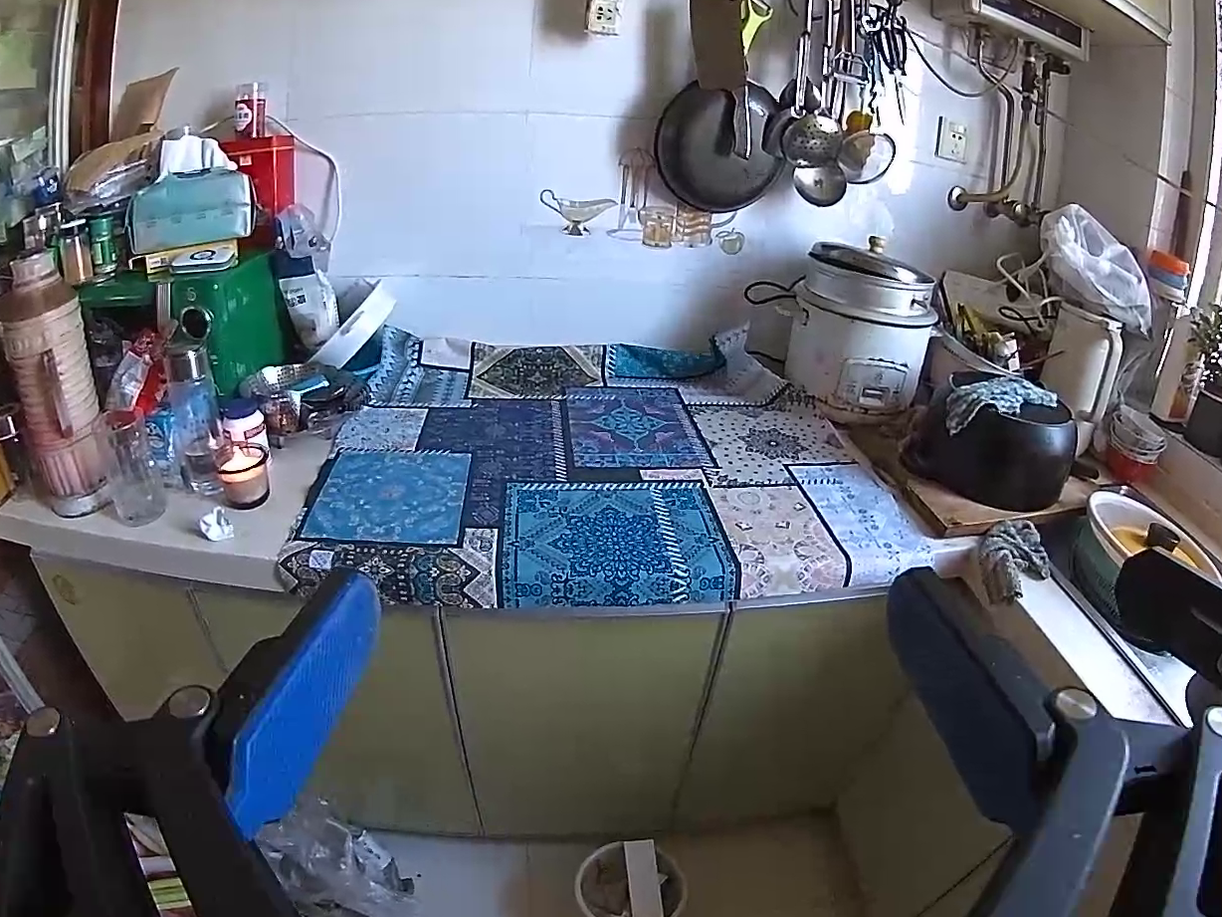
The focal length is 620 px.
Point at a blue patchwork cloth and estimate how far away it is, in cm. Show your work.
Pixel: (593, 496)
Edge pixels: (498, 546), (729, 546)
Span in the image = 729 − 498 = 231 px
Actual span ≈ 25.5 cm
Distance from the camera = focal length × actual span / span in the image = 620 × 25.5 / 231 = 68.4 cm
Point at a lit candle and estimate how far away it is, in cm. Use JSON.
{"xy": [245, 468], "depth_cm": 61.5}
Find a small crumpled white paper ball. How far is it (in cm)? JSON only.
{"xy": [217, 526], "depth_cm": 56.4}
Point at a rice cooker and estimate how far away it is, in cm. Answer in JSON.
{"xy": [862, 337], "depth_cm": 89.9}
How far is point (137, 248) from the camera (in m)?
0.656
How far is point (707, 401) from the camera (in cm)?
103.4
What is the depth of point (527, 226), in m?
1.005
